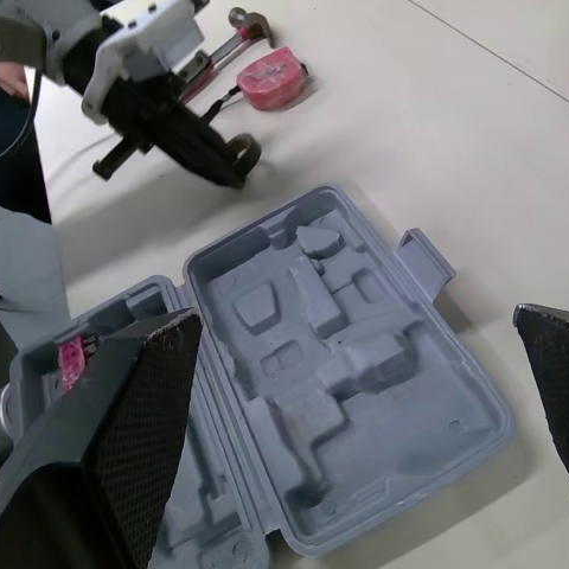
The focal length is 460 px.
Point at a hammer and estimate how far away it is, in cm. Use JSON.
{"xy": [232, 43], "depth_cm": 47.1}
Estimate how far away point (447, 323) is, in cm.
27.0
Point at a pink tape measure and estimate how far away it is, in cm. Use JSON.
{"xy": [272, 81], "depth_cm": 40.5}
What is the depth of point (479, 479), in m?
0.222
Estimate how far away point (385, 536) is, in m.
0.219
